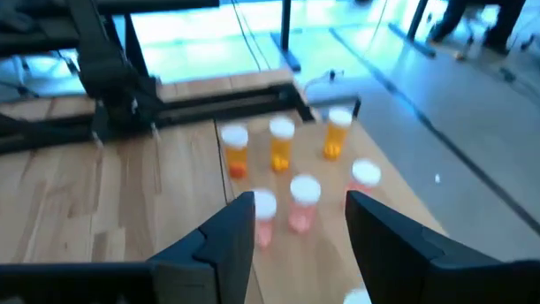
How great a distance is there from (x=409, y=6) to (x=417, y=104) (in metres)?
1.797

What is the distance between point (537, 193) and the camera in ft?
5.222

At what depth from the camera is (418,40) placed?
293.3 centimetres

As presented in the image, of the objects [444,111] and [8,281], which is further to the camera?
[444,111]

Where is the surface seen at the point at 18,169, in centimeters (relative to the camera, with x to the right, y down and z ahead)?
(-45.0, 3.1, 51.9)

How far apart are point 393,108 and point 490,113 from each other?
745mm

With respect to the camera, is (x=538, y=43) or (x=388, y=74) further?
(x=538, y=43)

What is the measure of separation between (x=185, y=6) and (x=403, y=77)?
2.150 meters

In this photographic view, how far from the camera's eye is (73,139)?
22.18 inches

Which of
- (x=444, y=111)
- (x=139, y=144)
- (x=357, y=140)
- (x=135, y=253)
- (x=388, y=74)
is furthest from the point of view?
(x=388, y=74)

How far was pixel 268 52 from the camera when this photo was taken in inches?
104.02

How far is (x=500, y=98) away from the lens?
2.263 m

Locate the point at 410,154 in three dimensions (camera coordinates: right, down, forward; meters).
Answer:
(0.891, 0.014, 1.787)

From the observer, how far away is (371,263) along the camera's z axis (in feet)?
0.271

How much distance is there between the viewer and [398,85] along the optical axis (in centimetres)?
234.3

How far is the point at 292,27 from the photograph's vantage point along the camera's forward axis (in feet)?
10.067

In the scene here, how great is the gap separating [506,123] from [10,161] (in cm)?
268.1

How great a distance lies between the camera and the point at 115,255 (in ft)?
1.352

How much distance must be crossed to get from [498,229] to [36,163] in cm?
186.5

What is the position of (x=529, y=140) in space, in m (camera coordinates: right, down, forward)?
(1.791, -0.082, 1.908)

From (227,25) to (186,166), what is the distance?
2.859 metres

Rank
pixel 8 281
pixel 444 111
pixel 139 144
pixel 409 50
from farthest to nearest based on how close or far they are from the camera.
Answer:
1. pixel 409 50
2. pixel 444 111
3. pixel 139 144
4. pixel 8 281

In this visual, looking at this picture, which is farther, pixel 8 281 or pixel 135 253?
pixel 135 253
